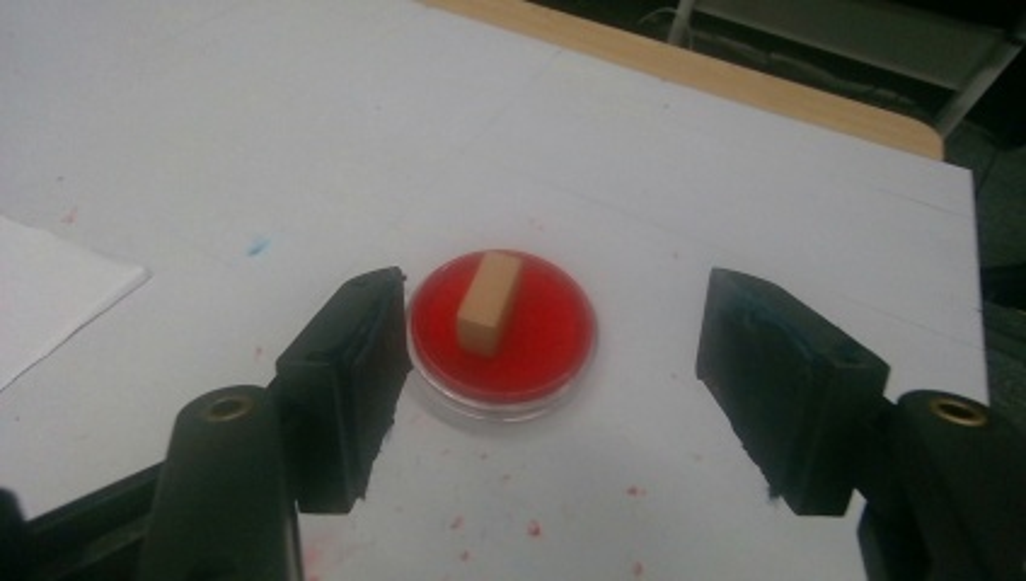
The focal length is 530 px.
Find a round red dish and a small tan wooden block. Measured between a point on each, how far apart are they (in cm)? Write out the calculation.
Round red dish: at (502, 330), depth ≈ 19.7 cm
Small tan wooden block: at (485, 301), depth ≈ 19.4 cm
Difference in the image plane ≈ 1.3 cm
Depth difference = 19.7 - 19.4 = 0.3 cm
Straight-line distance = √(difference in the image plane² + depth difference²) = √(1.3² + 0.3²) = 1.3 cm
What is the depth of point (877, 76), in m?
1.47
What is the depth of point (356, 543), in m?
0.17
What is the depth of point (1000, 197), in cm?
130.4
